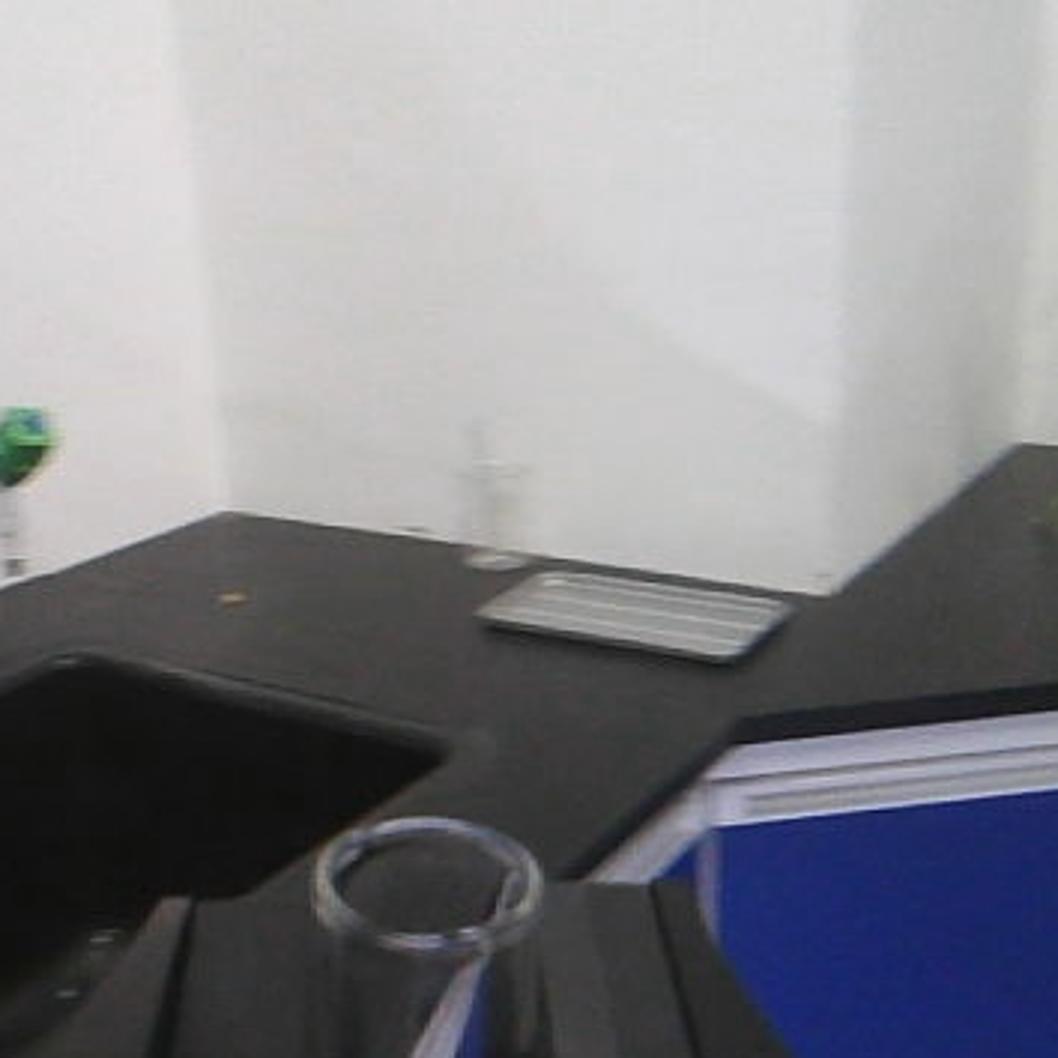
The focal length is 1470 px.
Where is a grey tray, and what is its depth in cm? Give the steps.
Position in the image: (709, 626)
Edges: (499, 597), (766, 632)
Apparent size = √((766 - 499)² + (632 - 597)²) = 269 px
Physical size ≈ 23.4 cm
Depth = focal length · physical size / apparent size = 1470 · 23.4 / 269 = 127.9 cm
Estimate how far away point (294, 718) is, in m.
1.105
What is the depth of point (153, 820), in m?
1.227
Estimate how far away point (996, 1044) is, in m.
1.237
